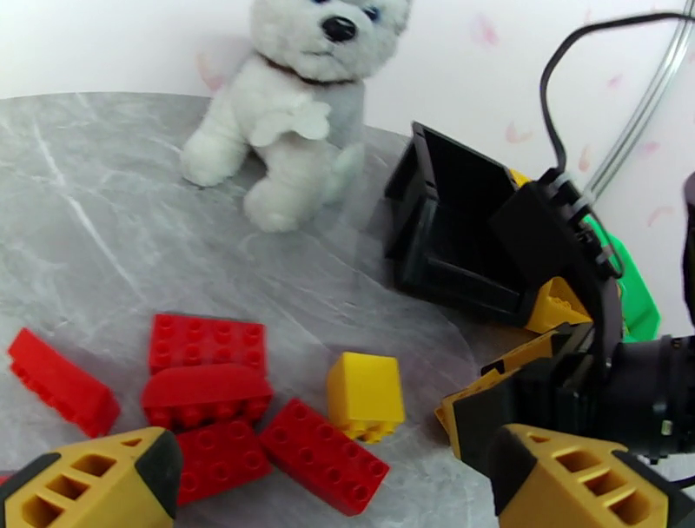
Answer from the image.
In the image, the sideways direction away from the loose yellow brick seen at column 365, row 395 for the gripper is left.
Carrying the black bin seen at column 452, row 217 to the red bricks means a horizontal move to the left in the frame.
To place the plush husky at the black bin seen at column 452, row 217, the robot would have to move it horizontally to the right in the image.
Sliding the loose yellow brick seen at column 365, row 395 over to the black bin seen at column 452, row 217 would move it in the image in this vertical direction: up.
Along the image's vertical axis, the red bricks is displaced from the plush husky in this direction: down.
the depth move for the loose yellow brick seen at column 365, row 395 to reach the black bin seen at column 452, row 217, relative to the camera, is farther
Compared with the red bricks, the black bin seen at column 452, row 217 is, in distance from the camera, farther.
